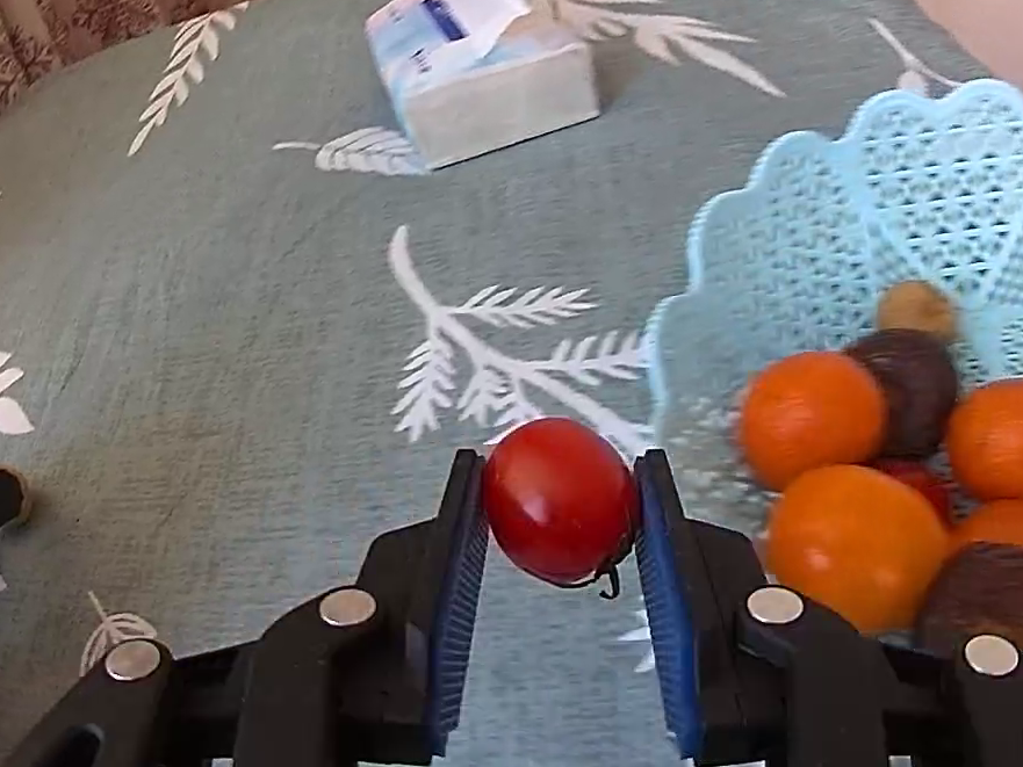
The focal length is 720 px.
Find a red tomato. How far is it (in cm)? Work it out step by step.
Position in the image: (559, 490)
Opposite edges: (500, 442), (617, 558)
Span in the image = sqrt((617 - 500)^2 + (558 - 442)^2) = 165 px
True span: about 2.7 cm
Distance from the camera = focal length * true span / span in the image = 720 * 2.7 / 165 = 11.8 cm
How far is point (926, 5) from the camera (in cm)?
105.9
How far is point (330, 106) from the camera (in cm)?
40.5
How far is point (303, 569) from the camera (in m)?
0.197
